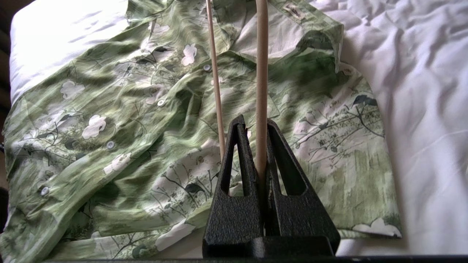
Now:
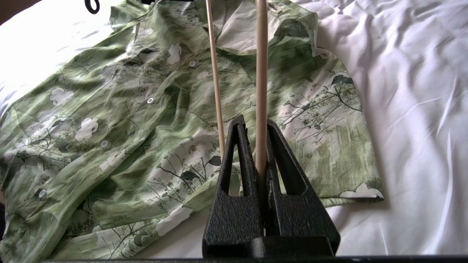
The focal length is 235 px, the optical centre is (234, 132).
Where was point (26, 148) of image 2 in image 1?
[32, 141]
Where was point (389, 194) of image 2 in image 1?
[408, 232]
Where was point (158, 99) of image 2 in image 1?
[168, 102]
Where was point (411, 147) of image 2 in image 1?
[436, 182]
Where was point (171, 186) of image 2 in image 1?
[175, 197]
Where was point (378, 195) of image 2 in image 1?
[395, 233]
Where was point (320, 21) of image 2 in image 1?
[345, 32]
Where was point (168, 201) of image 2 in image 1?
[171, 213]
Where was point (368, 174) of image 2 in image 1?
[386, 208]
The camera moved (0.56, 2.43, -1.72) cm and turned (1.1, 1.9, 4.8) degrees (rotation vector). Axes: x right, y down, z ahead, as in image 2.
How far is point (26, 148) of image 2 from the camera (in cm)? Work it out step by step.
Same point in image 1: (32, 141)
Lens distortion: small
With the camera's turn undone = (32, 141) rotated by (-1.1, -1.9, -4.8) degrees = (19, 164)
Disparity in y = 164 - 148 = 16 px
Pixels from centre = 164 - 132 = 32 px
Depth = (focal length * move down - pixels from centre * move ahead) / disparity = (235 * 2.43 - 32 * (-1.72)) / 16 = (571.05 - (-55.04)) / 16 = 626.09 / 16 = 39.1 cm
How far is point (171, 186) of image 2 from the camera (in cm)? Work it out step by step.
Same point in image 1: (175, 197)
Lens distortion: small
With the camera's turn undone = (175, 197) rotated by (-1.1, -1.9, -4.8) degrees = (172, 208)
Disparity in y = 208 - 186 = 22 px
Pixels from centre = 208 - 132 = 76 px
Depth = (focal length * move down - pixels from centre * move ahead) / disparity = (235 * 2.43 - 76 * (-1.72)) / 22 = (571.05 - (-130.72)) / 22 = 701.77 / 22 = 31.9 cm
